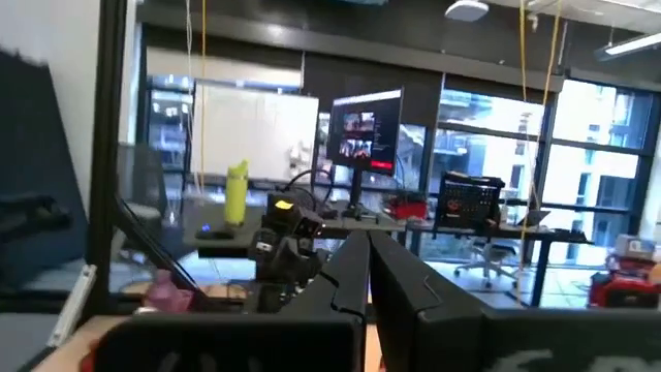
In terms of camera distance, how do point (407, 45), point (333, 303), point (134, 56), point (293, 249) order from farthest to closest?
point (407, 45) > point (134, 56) > point (293, 249) > point (333, 303)

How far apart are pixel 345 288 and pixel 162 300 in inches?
25.54

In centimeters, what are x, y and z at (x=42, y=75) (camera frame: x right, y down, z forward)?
(-123.1, -46.0, 139.0)

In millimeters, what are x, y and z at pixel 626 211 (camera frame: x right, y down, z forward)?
(3731, 329, 4275)

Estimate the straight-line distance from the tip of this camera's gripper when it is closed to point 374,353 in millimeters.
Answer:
648

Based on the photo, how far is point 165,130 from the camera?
3220 millimetres

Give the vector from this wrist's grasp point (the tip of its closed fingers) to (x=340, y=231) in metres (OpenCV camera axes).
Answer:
(0.002, 0.139, 1.038)

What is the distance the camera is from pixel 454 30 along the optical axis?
3.488 meters

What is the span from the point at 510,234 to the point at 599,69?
266.4cm

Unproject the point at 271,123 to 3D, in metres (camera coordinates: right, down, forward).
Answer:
(-0.630, -0.600, 3.232)

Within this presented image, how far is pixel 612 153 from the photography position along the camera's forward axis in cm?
413.3

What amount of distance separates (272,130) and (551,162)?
331.4 cm

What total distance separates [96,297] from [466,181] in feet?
7.569

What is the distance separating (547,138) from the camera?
3946 millimetres

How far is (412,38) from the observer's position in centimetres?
342.0

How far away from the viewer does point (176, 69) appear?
3132mm

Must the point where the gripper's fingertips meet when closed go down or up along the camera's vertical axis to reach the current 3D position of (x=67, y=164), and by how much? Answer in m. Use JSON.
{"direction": "up", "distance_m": 0.109}

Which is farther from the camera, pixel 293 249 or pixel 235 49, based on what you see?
pixel 235 49

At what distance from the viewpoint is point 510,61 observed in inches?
143.99

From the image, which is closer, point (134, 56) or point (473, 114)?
point (134, 56)

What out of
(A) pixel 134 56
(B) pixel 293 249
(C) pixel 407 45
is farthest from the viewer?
(C) pixel 407 45

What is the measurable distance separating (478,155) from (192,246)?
3.520m

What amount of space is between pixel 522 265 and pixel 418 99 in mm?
2044

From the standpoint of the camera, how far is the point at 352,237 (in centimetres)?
9.9

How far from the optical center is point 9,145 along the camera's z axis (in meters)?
1.136

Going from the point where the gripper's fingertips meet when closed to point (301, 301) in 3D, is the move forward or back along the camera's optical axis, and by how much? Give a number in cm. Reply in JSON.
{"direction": "back", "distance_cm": 4.8}
